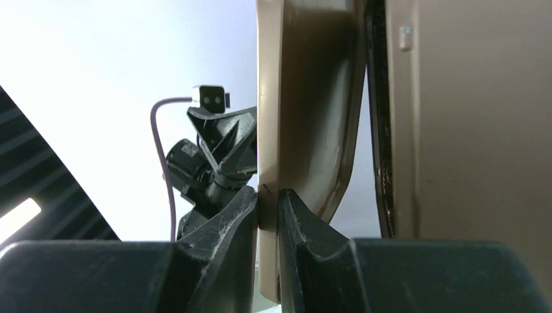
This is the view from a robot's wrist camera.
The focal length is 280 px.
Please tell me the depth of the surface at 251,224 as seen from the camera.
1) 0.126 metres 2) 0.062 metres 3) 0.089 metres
3
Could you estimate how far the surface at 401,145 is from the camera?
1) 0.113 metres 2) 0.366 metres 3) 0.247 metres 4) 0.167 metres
1
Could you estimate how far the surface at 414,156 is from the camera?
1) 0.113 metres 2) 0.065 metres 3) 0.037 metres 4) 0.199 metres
1
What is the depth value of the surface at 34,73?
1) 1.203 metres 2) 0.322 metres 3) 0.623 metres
3
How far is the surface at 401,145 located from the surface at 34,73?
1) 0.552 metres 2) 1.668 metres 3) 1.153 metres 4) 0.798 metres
4
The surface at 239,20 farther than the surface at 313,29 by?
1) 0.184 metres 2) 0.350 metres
2
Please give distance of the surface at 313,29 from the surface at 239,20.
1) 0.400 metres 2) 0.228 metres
1
